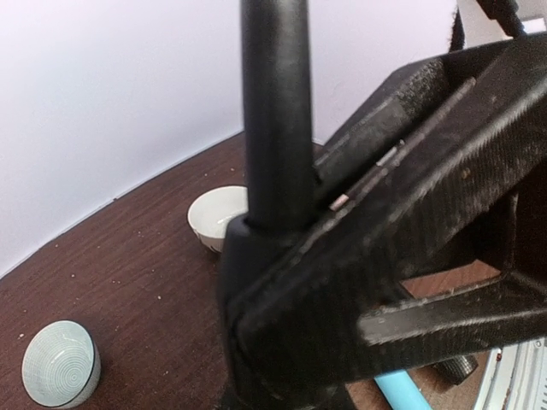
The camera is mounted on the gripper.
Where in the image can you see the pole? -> [273, 111]
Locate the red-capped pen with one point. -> no red-capped pen visible
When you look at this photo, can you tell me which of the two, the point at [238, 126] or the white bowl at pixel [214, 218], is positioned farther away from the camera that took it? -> point at [238, 126]
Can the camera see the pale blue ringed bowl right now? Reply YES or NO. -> YES
